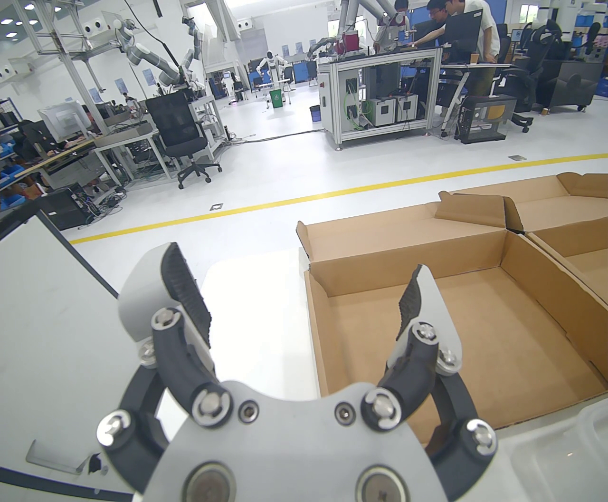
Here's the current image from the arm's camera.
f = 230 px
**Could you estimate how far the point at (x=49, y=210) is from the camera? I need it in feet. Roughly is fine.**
8

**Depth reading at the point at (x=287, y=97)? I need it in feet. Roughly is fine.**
19

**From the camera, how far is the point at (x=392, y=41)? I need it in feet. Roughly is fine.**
8

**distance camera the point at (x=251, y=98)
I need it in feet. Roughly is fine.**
20

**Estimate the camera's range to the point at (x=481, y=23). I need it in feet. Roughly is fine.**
6

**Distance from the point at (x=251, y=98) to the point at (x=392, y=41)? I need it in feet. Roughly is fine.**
15

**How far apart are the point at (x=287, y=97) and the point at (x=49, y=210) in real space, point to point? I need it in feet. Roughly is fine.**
18

